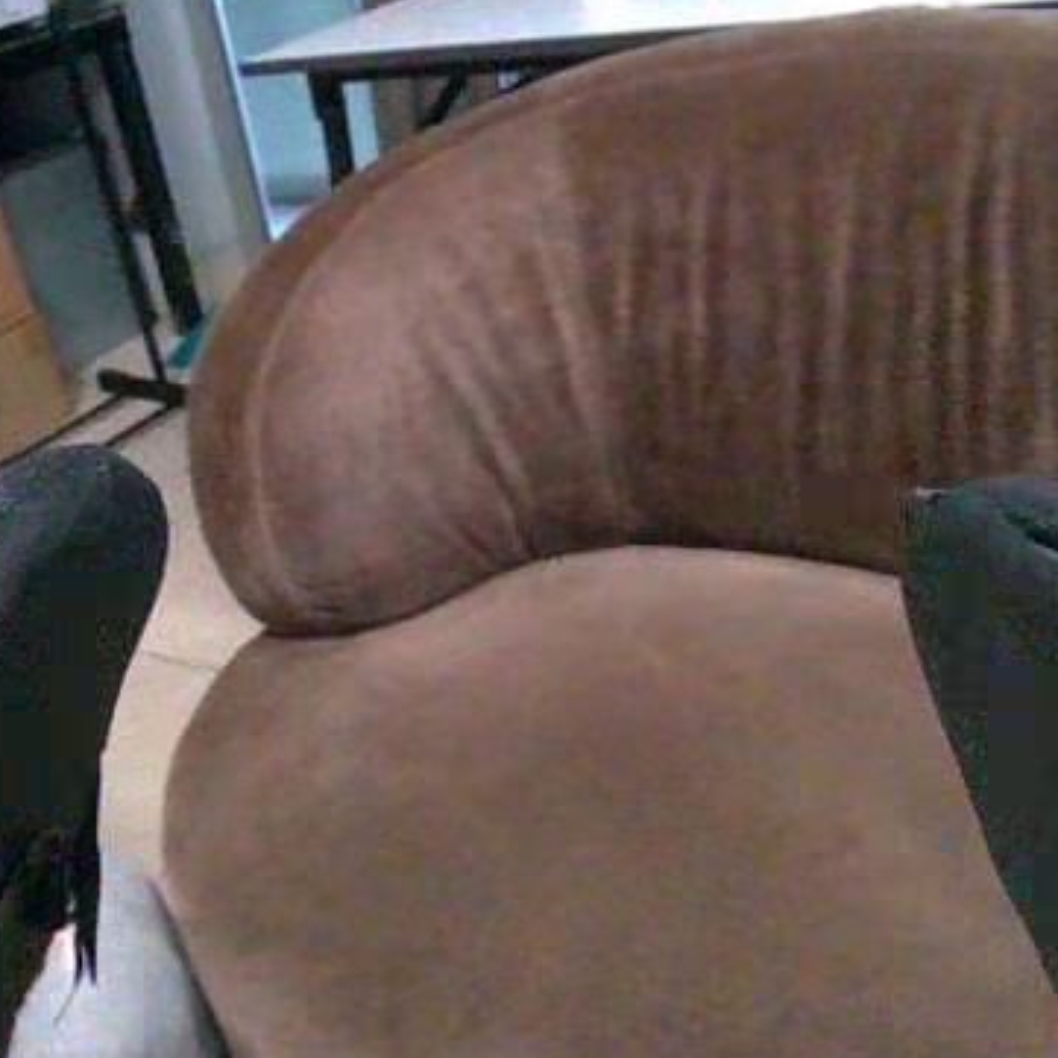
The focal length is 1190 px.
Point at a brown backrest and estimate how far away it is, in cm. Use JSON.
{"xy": [740, 285], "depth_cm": 84.7}
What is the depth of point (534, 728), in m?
0.731
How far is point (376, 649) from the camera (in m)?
0.857
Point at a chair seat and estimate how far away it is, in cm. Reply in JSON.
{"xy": [605, 839], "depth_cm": 64.4}
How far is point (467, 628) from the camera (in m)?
0.863
